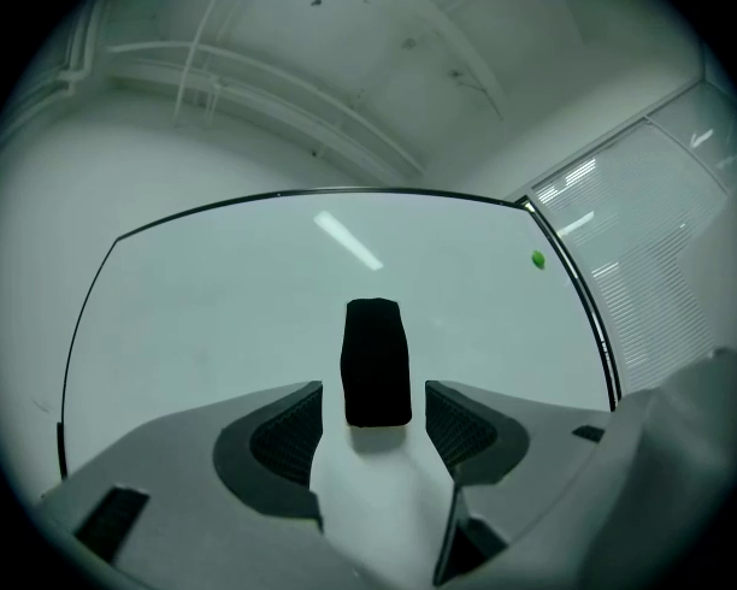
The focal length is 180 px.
point (x=393, y=211) distance to camera	0.27 m
distance camera to point (x=329, y=275)	0.21 m
3D distance between point (x=413, y=135) and point (x=393, y=211)	2.10 m
point (x=444, y=131) z-depth	1.48 m
proximity winner point (x=413, y=329) vs point (x=413, y=135)	point (x=413, y=329)
estimated depth of point (x=432, y=329)	0.18 m
measured distance point (x=444, y=131) to point (x=413, y=329)	2.36 m
